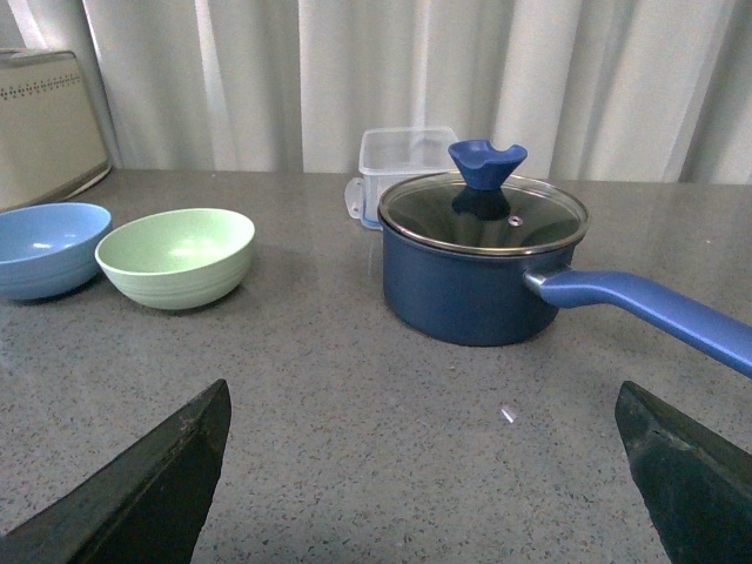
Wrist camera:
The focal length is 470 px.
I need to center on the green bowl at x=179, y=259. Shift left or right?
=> Left.
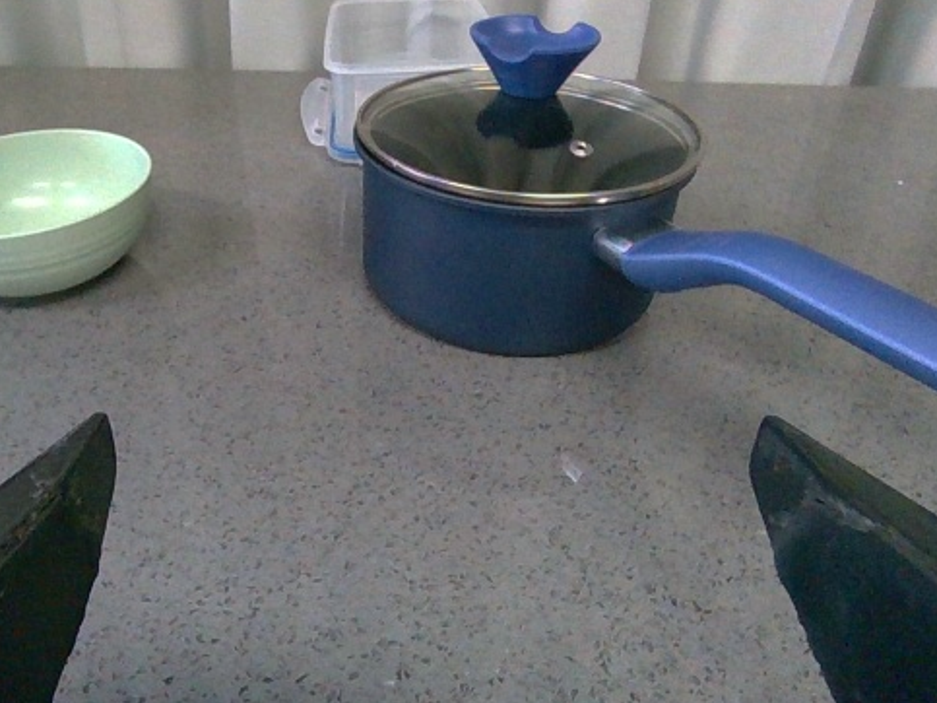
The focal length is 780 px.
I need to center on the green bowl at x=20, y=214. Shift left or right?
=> Left.
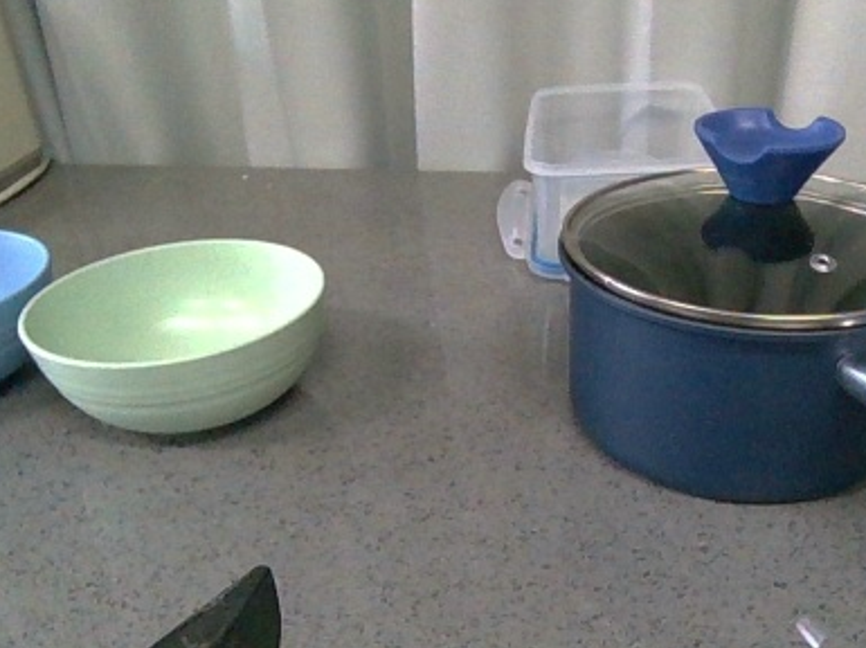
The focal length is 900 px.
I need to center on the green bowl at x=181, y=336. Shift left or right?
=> Left.
